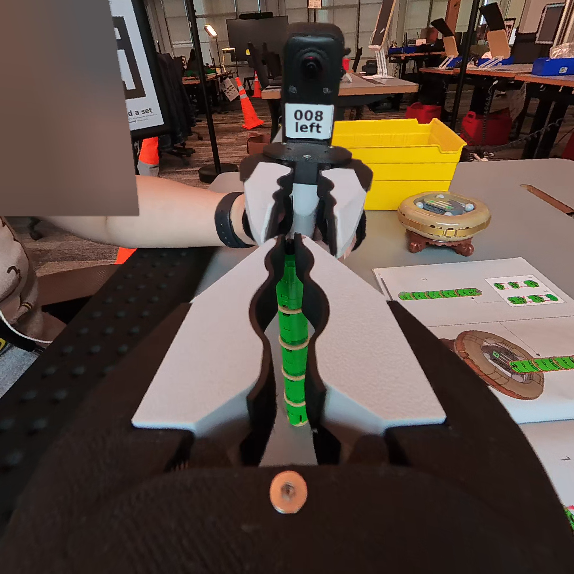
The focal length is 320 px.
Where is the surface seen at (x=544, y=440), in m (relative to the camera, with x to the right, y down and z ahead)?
(0.159, 0.093, 0.198)

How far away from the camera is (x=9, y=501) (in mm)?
179

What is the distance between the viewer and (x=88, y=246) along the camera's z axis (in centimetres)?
201.4

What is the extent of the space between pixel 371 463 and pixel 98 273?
1.945ft

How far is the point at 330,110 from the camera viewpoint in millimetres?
244

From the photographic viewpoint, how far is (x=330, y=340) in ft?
0.275

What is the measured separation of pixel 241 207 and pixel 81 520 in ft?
0.990

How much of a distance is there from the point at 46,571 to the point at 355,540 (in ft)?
0.137

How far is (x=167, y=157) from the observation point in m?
3.669

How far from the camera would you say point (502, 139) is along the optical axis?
10.919 ft

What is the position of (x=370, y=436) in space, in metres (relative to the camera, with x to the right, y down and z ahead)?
(0.016, 0.028, 0.063)

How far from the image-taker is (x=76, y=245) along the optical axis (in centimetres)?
203.6

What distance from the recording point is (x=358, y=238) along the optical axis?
254 millimetres

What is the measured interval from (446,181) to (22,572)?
520mm

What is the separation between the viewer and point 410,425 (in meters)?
0.065

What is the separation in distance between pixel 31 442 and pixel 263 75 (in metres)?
2.079

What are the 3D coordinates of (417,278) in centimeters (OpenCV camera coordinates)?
(14.4, -1.1, 34.7)
